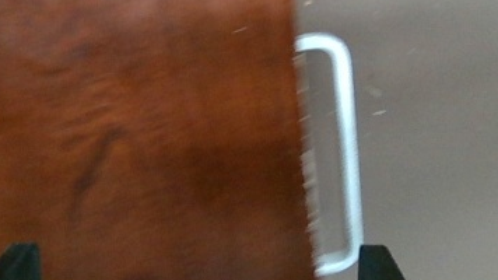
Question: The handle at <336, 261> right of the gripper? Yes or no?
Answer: Yes.

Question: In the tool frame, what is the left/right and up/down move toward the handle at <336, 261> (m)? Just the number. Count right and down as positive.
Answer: 0.113, 0.172

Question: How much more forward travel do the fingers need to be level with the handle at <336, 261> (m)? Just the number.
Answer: 0.366

